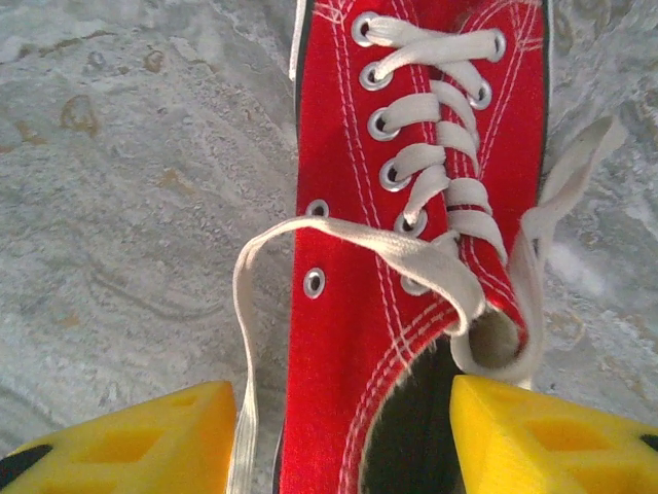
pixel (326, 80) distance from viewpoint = 12.2 cm
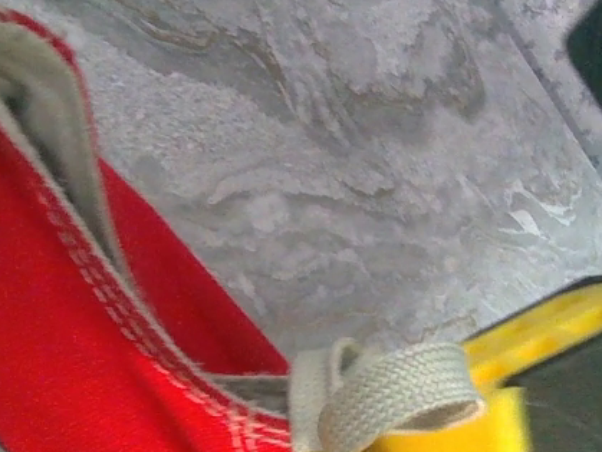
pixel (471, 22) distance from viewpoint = 51.1 cm
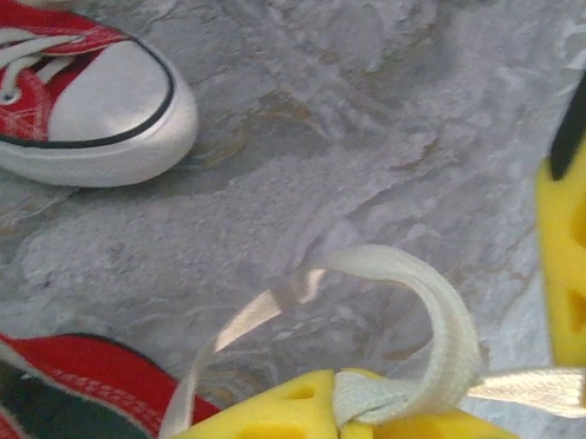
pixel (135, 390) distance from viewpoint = 15.0 cm
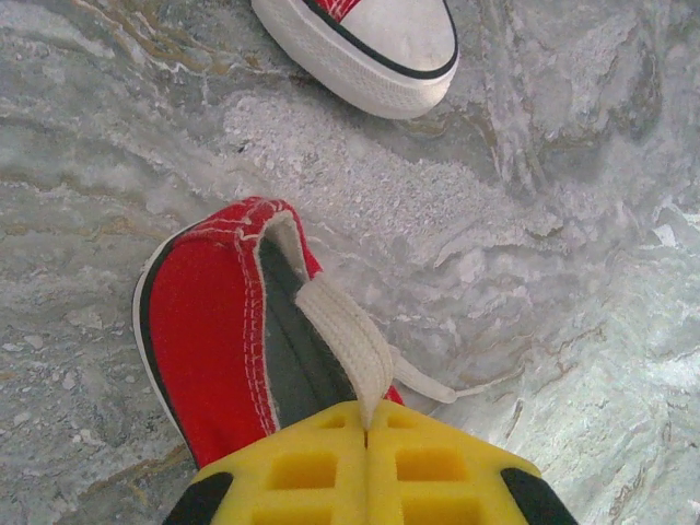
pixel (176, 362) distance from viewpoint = 14.0 cm
